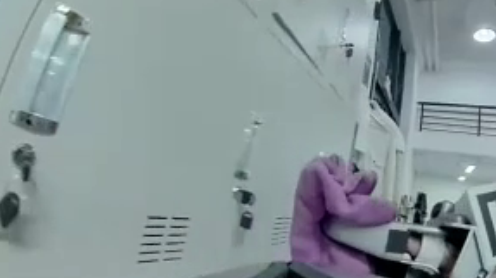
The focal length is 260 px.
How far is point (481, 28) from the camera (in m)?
5.110
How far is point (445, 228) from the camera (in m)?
0.186
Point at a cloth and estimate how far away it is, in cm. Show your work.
Location: (332, 192)
Endpoints: (294, 203), (377, 225)
Apparent size = sqrt((377 - 294)^2 + (225 - 203)^2) = 86 px
True size ≈ 7.2 cm
Distance from the camera = focal length * true size / apparent size = 260 * 7.2 / 86 = 21.8 cm
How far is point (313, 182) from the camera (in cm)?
21.2
